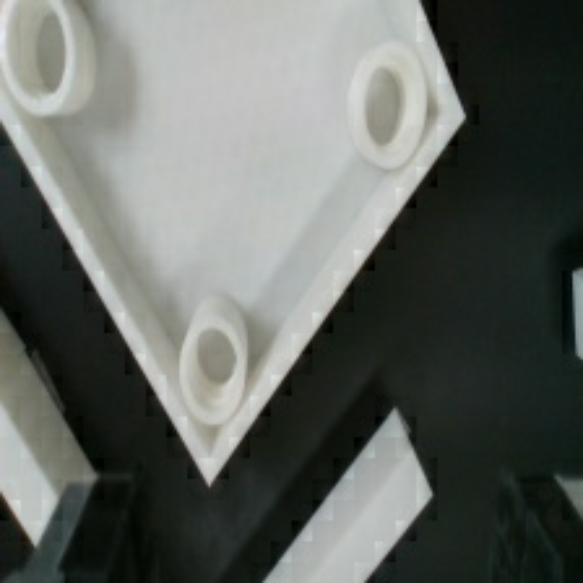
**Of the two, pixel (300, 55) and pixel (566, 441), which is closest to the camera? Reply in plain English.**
The nearer one is pixel (300, 55).

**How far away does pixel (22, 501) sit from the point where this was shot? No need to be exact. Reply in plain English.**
Pixel (22, 501) sits about 22 centimeters away.

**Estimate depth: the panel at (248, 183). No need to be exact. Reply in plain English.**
Its depth is about 22 centimeters.

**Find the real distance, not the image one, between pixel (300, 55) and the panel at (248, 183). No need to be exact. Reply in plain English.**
Straight line: 5 centimeters.

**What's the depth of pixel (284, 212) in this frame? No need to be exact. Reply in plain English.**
Looks like 22 centimeters.

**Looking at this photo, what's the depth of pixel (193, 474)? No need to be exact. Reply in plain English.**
About 24 centimeters from the camera.

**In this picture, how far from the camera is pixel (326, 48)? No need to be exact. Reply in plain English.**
Approximately 21 centimeters.

